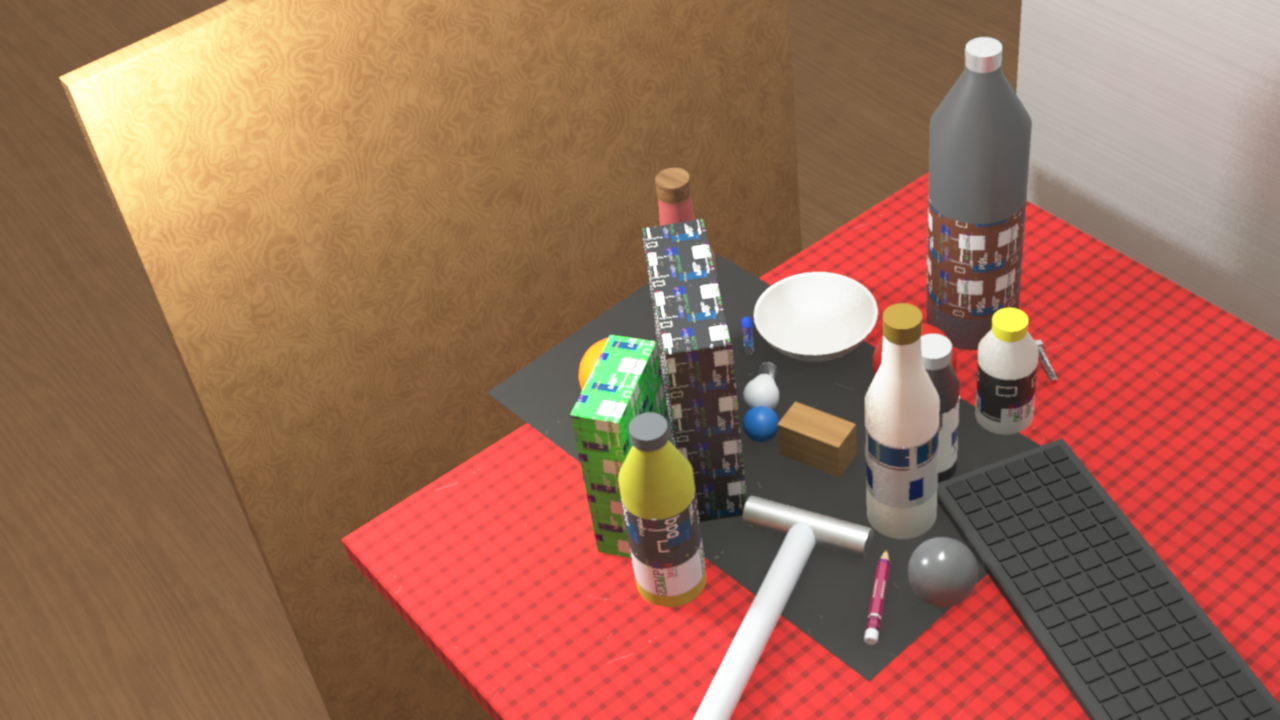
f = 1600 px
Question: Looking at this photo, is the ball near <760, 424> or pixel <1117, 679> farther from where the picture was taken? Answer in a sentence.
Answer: Between the ball near <760, 424> and pixel <1117, 679>, the one lying at greater depth is the ball near <760, 424>.

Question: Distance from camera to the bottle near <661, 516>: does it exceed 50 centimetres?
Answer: yes

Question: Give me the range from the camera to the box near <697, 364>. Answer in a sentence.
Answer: From where the picture was taken, the box near <697, 364> is about 128 centimetres away.

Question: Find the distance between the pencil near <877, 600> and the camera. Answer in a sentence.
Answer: In this image, the depth of the pencil near <877, 600> is roughly 132 centimetres.

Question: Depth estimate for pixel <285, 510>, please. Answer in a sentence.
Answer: In camera coordinates, pixel <285, 510> has a depth of 177 centimetres.

